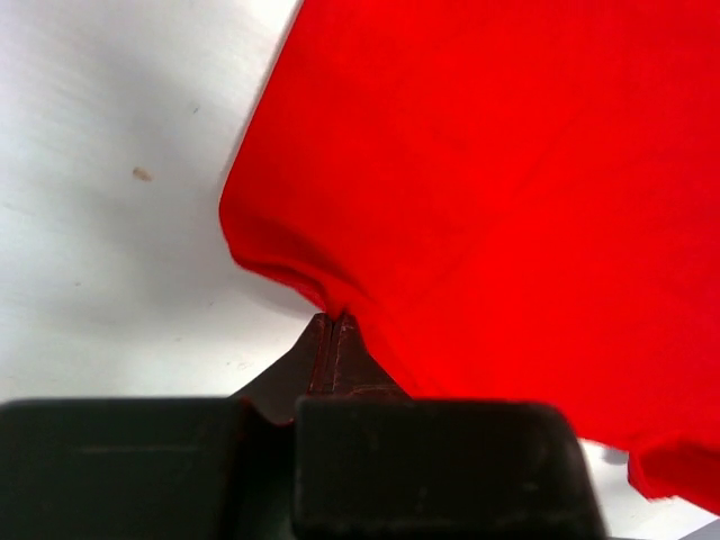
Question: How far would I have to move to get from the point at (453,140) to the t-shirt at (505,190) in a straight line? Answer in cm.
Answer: about 3.5 cm

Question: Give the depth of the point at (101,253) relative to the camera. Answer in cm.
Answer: about 16.5 cm

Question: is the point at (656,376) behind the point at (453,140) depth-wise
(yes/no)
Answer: yes

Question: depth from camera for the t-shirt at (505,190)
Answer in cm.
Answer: about 18.5 cm

